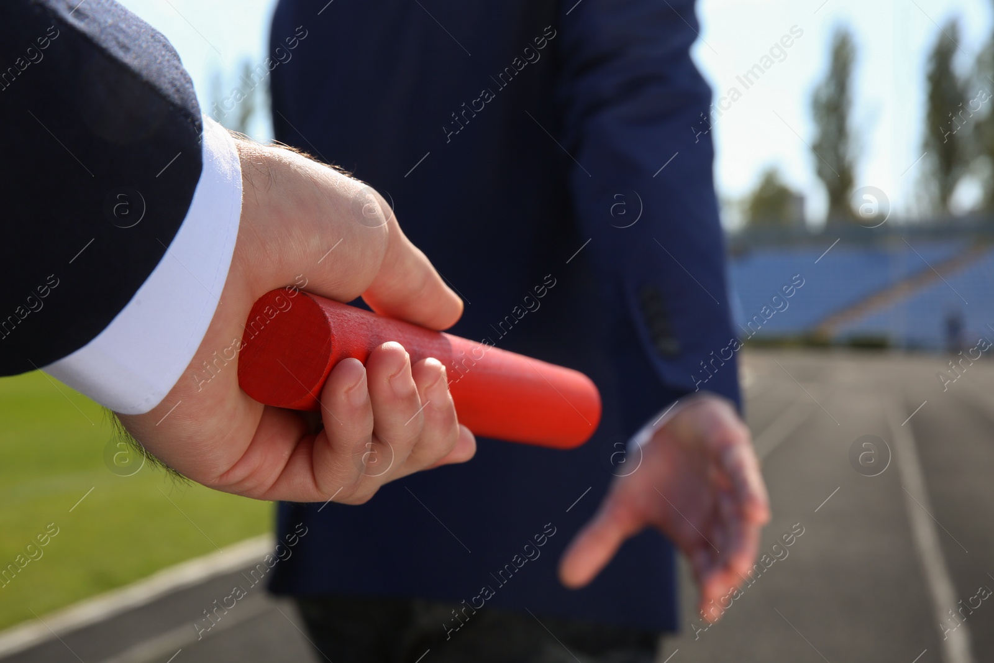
Operator: Of the two, the white shirt cuff at (168, 297) and the red relay baton, which is closest to the camera? Format: JSON
Robot: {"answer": "white shirt cuff"}
